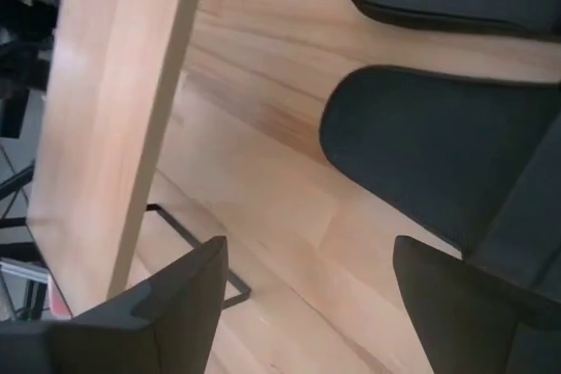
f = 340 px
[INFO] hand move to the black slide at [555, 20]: 10.7cm right / 7.3cm up / 6.8cm forward
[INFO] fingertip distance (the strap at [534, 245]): 10.4cm
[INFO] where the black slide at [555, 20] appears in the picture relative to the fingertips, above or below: above
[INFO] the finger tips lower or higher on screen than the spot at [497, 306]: higher
